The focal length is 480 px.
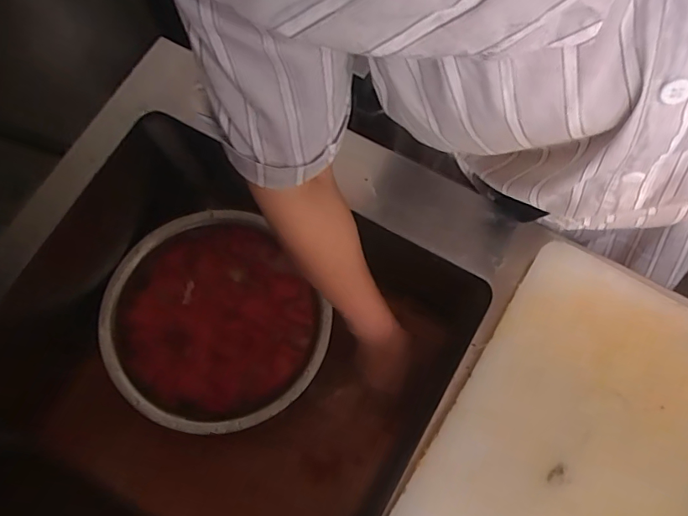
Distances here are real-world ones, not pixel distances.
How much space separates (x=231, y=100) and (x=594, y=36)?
0.190m

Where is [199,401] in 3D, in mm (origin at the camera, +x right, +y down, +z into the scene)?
(-166, 169, 557)

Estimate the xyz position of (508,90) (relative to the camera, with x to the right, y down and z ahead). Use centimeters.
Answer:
(7.5, -7.4, 22.5)

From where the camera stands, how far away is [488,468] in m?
0.372

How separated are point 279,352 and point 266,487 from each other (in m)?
0.171

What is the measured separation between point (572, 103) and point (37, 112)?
1.004 meters

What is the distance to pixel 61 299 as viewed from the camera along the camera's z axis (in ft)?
1.825

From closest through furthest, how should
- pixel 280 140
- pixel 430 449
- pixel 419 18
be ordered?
pixel 419 18
pixel 280 140
pixel 430 449

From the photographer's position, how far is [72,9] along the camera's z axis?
1011 millimetres

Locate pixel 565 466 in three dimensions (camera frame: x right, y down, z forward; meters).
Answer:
(0.181, 0.172, 0.366)

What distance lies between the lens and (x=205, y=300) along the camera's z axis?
0.610m

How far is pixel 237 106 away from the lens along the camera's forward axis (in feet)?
0.982

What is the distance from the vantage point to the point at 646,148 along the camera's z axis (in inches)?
9.02

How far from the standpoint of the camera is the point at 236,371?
57.4 centimetres

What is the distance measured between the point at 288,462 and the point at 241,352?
5.96 inches

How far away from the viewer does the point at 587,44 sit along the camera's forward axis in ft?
0.664

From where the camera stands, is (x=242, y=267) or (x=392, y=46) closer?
(x=392, y=46)

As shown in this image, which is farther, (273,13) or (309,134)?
(309,134)

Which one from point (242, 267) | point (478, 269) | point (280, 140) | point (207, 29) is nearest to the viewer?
point (207, 29)

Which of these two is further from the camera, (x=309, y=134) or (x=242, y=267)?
(x=242, y=267)

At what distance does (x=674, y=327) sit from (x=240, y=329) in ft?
1.515

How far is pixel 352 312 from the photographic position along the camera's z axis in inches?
18.71

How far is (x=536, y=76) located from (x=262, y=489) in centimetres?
54.8
